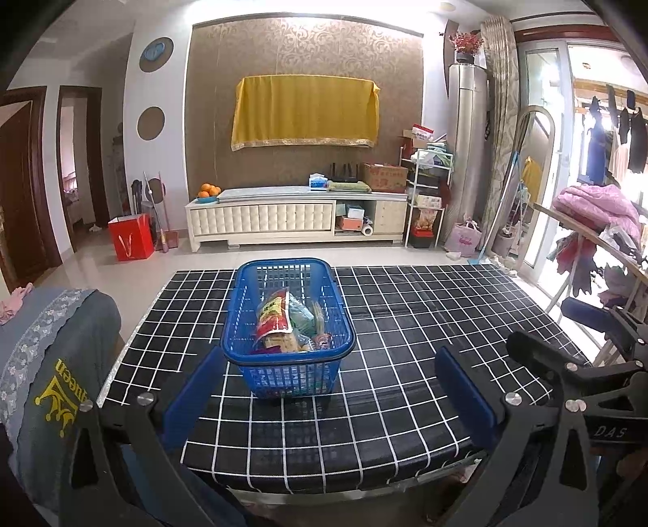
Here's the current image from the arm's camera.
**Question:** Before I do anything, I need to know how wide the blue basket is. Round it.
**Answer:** 18 centimetres

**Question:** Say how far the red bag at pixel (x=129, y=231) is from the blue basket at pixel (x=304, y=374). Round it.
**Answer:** 202 centimetres

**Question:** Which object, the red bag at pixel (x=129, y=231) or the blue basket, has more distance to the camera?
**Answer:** The red bag

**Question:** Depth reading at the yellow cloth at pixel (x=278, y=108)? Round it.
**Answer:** 160 centimetres

